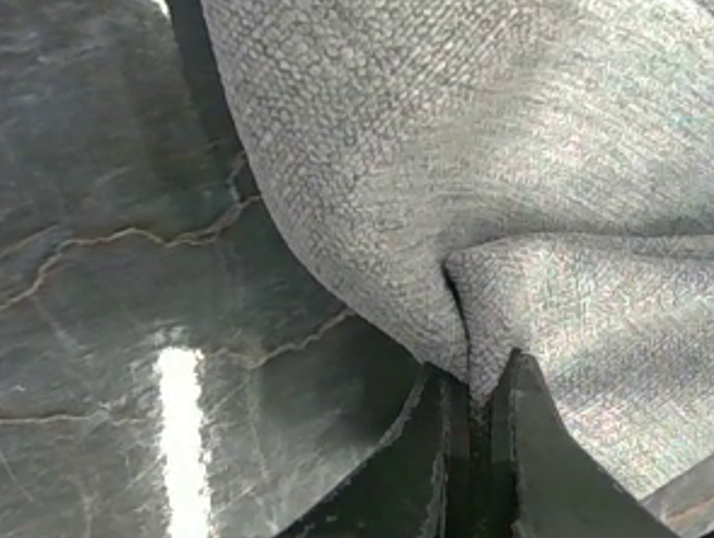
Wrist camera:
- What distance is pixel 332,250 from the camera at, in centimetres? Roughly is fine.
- 12 cm
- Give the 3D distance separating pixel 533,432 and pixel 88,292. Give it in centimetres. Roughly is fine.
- 6 cm
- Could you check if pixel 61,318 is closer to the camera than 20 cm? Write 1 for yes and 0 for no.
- 1
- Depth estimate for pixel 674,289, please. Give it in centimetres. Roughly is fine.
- 16 cm
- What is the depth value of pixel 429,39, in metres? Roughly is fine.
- 0.11 m
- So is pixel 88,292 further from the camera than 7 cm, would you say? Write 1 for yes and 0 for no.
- 1
